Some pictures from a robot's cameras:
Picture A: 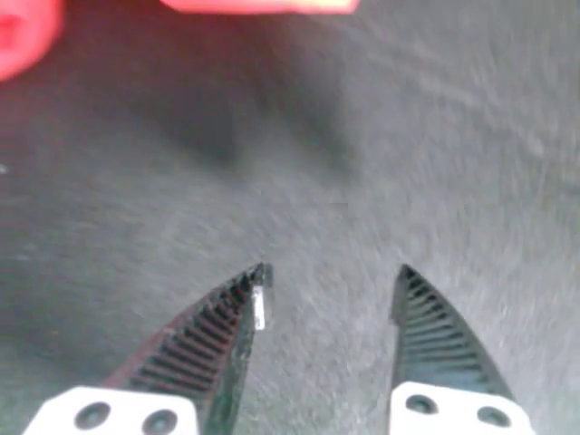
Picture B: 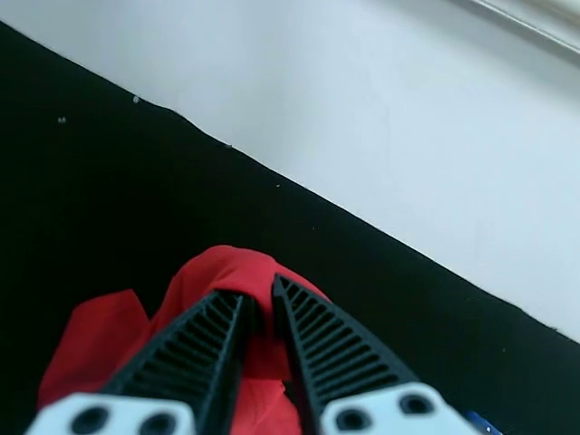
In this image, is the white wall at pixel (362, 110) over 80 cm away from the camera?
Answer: no
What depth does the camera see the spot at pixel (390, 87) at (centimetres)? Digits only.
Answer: 37.3
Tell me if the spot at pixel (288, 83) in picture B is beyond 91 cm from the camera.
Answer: no
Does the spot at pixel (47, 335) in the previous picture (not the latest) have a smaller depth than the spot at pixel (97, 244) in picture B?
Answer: yes
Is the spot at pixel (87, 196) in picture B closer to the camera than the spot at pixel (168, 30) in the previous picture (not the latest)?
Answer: no
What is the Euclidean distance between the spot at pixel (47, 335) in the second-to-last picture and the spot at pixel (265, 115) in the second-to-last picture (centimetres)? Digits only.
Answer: 13.3
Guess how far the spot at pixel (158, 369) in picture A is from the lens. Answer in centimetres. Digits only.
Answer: 8.6
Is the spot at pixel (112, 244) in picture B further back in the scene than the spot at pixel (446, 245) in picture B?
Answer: no
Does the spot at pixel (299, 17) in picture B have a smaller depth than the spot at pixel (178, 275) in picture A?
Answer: no
